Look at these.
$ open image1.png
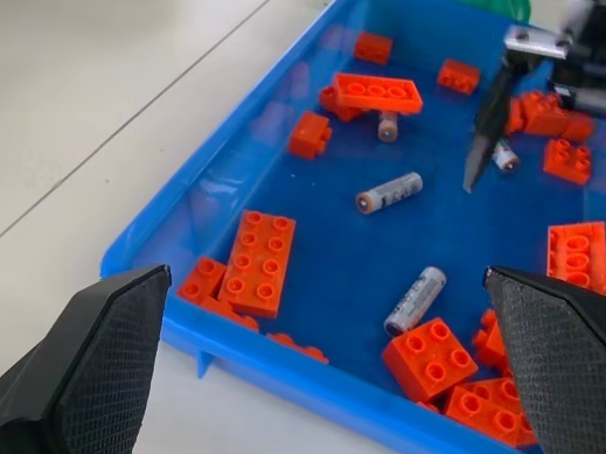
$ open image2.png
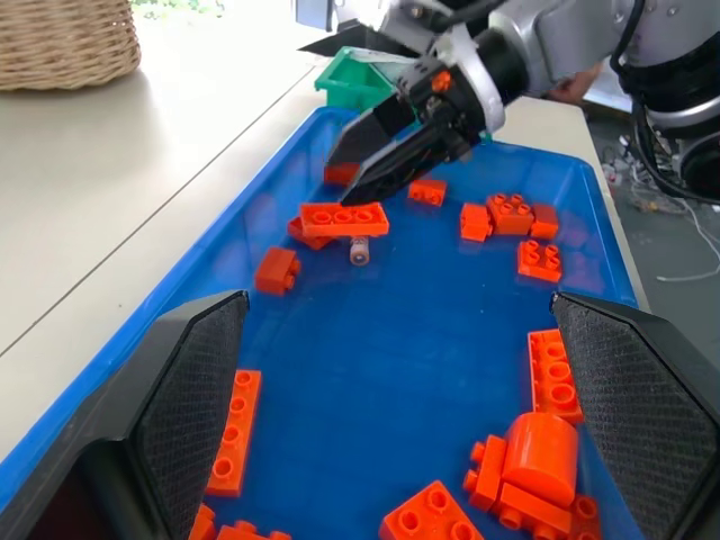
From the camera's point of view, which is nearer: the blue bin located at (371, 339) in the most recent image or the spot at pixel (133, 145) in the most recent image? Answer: the blue bin located at (371, 339) in the most recent image
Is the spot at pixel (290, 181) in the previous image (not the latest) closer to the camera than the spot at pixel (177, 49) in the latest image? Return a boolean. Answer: true
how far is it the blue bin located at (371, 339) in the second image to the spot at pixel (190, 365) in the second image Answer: 19.3 centimetres
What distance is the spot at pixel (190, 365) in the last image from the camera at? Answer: 7.1 centimetres
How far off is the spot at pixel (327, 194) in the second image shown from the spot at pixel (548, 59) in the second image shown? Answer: 19.0 centimetres
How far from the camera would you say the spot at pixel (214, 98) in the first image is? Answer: 34.0 centimetres
